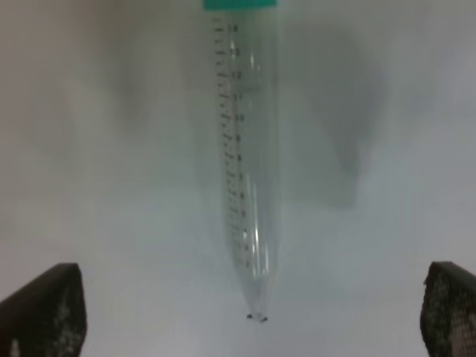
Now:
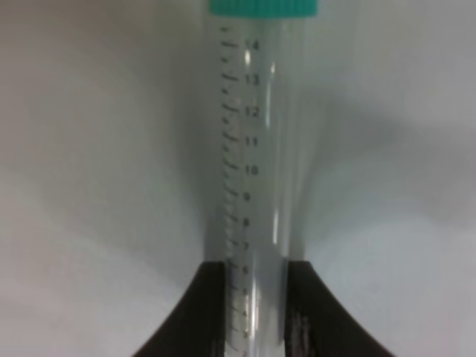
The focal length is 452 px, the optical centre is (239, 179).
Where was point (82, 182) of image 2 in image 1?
[139, 139]
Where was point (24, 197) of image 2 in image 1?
[97, 150]
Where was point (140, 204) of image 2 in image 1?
[181, 156]
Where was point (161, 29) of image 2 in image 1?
[199, 26]
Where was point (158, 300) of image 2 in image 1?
[192, 232]
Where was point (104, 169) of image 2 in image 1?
[155, 129]
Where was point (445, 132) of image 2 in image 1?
[404, 100]
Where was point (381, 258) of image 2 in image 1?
[360, 198]
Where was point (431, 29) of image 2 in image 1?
[390, 24]
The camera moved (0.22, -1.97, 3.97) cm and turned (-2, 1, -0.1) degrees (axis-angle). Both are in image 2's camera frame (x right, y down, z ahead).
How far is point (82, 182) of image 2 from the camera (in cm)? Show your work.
Match in image 1: (139, 139)
Lens distortion: small
Corrected for the turn = (139, 139) rotated by (2, -1, 0.1) degrees = (130, 123)
Shift in y = 123 − 182 = -59 px
Pixels from centre = 123 − 179 = -56 px
Depth = (focal length × move down − pixels from centre × move ahead) / shift = (452 × (-1.97) − (-56) × 3.97) / (-59) = (-890.44 − (-222.32)) / (-59) = -668.12 / (-59) = 11.3 cm
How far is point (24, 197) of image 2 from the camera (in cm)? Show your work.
Match in image 1: (97, 150)
Lens distortion: small
Corrected for the turn = (97, 150) rotated by (2, -1, 0.1) degrees = (88, 134)
Shift in x = 88 − 24 = 64 px
Pixels from centre = 88 − 239 = -151 px
Depth = (focal length × move right − pixels from centre × move ahead) / shift = (452 × 0.22 − (-151) × 3.97) / 64 = (99.44 − (-599.47)) / 64 = 698.91 / 64 = 10.9 cm
